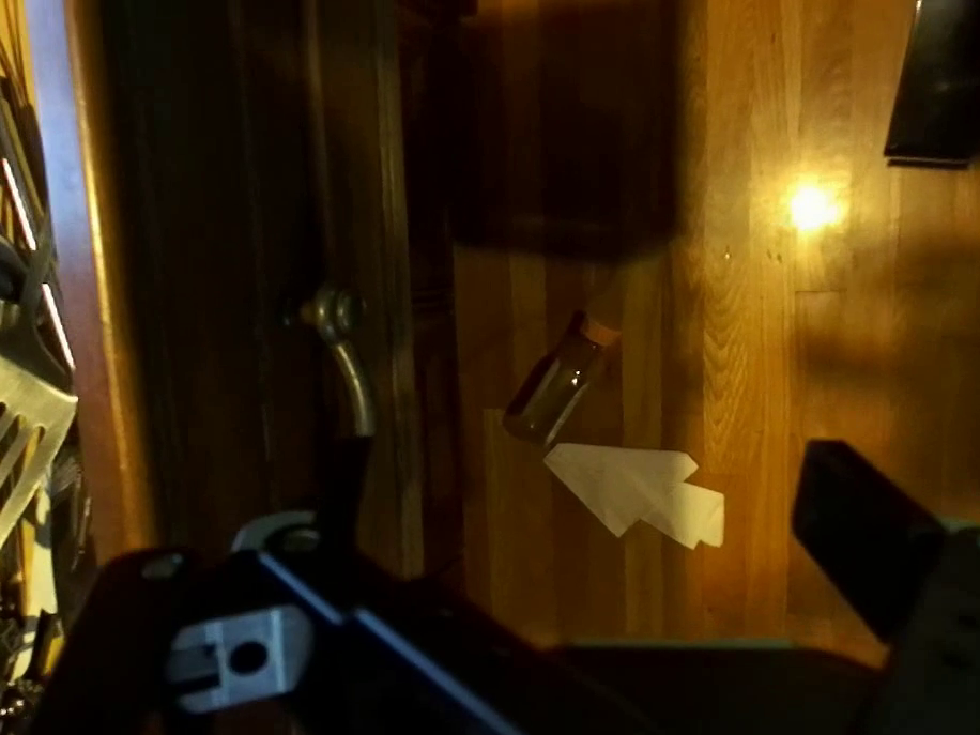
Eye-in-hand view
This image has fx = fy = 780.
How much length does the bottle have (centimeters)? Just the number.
19.4
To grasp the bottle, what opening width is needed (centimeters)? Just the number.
7.3
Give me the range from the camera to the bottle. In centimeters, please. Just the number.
106.4
